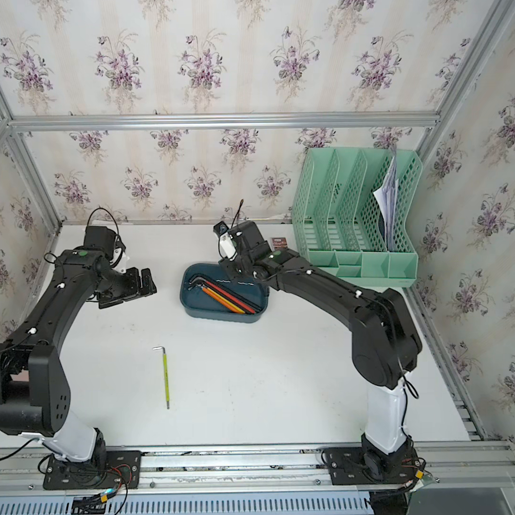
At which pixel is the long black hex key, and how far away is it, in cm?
(197, 275), 104.9 cm
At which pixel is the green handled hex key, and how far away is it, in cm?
(167, 381), 86.9 cm
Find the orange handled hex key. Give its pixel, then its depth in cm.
(223, 303), 100.7 cm
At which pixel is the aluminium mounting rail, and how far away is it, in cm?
(281, 470), 75.8 cm
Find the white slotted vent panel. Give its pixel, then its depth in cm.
(320, 504), 70.9 cm
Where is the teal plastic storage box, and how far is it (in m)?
(199, 304), 1.062 m
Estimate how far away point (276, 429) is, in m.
0.80
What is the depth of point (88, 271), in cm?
59.4
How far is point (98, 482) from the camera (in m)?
0.71
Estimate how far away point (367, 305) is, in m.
0.53
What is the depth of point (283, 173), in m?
1.14
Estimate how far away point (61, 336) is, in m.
0.51
